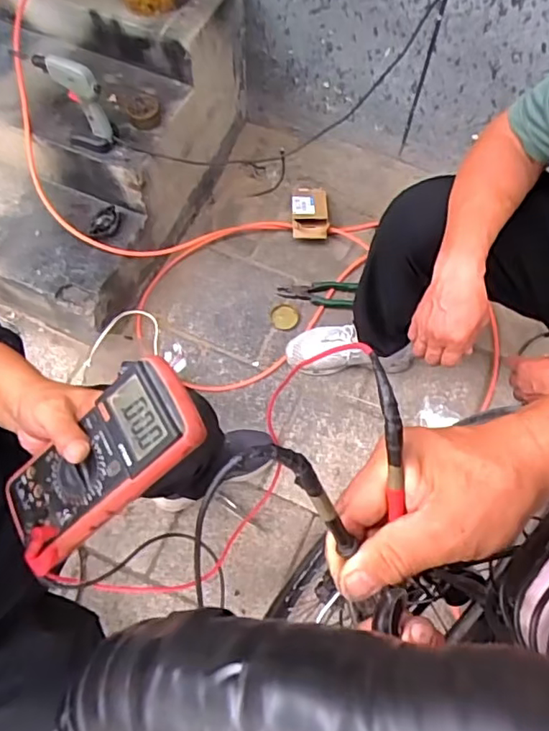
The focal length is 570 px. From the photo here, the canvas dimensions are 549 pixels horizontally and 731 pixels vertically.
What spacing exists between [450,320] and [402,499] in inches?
18.28

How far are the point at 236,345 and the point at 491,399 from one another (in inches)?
22.82

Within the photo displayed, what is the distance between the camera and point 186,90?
3.755 ft

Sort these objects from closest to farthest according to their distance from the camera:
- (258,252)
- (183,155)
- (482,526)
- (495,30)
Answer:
(482,526) → (495,30) → (183,155) → (258,252)

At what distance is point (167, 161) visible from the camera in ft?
3.78

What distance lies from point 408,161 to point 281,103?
34.1 cm

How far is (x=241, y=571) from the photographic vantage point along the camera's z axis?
1.09 metres

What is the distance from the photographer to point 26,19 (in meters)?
1.17

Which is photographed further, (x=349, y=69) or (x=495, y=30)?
(x=349, y=69)

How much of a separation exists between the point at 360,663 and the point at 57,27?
4.523ft

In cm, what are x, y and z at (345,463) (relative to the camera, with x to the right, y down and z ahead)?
(14.7, 20.4, 118.9)

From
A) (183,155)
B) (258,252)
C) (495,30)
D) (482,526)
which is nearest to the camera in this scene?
(482,526)

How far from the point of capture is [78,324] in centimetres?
118.4

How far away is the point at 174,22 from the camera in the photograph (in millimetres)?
1047

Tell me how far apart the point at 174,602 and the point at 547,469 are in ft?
2.97

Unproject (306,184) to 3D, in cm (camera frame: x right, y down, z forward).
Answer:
(8.2, -46.6, 146.8)

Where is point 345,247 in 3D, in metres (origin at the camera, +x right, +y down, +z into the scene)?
(0.169, -0.282, 1.364)

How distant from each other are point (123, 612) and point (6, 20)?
1.20m

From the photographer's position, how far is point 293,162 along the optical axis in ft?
4.76

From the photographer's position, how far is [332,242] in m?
1.37

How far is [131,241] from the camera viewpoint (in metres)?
1.18

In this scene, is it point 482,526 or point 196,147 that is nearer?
point 482,526

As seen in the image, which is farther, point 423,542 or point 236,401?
point 236,401
